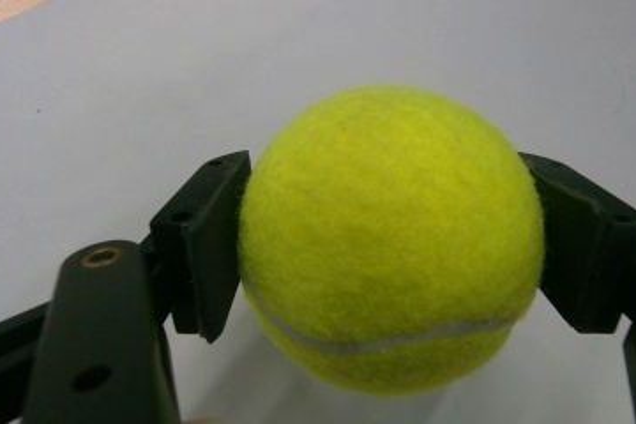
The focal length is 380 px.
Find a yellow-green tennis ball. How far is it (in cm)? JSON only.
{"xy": [393, 212], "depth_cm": 7.1}
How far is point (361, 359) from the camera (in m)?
0.08
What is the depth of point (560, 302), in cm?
9.0
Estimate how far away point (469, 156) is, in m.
0.08
